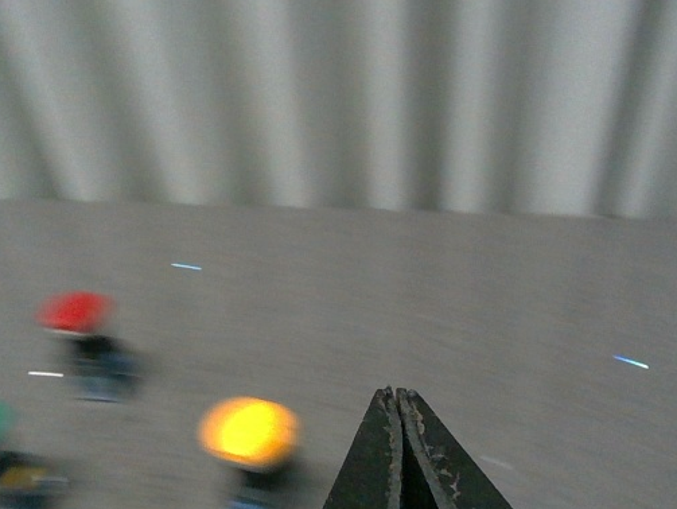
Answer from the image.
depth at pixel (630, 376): 38.4 centimetres
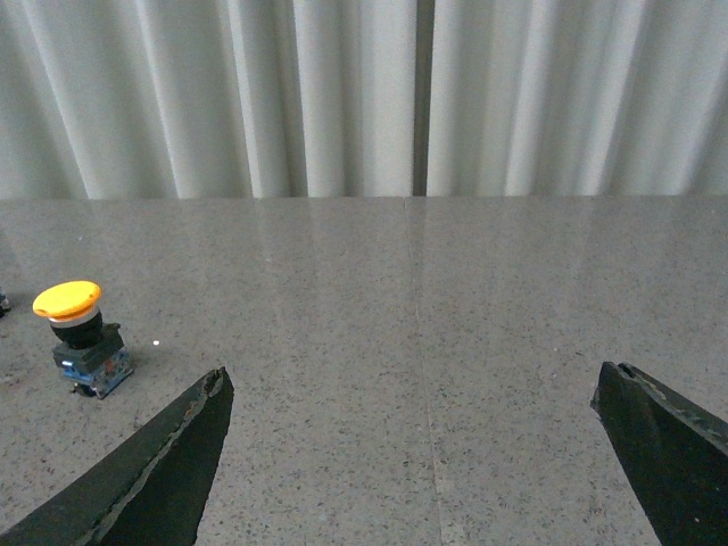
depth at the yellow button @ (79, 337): 29.3 centimetres
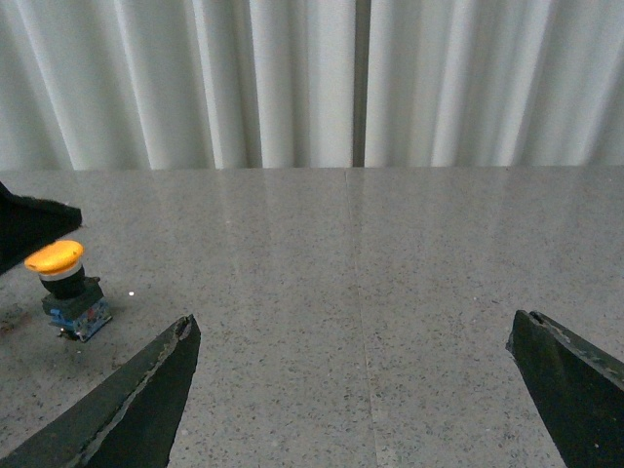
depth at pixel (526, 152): 68.4 centimetres
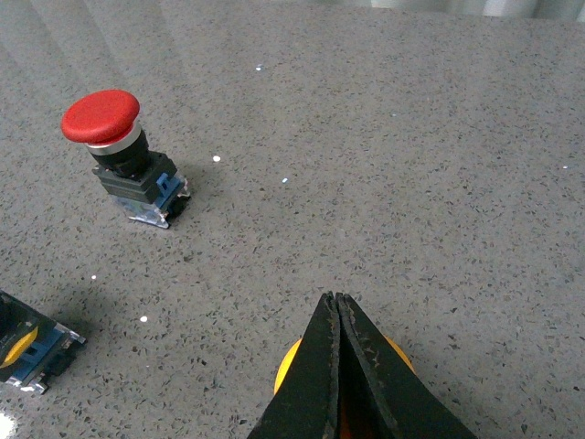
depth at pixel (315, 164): 24.9 centimetres
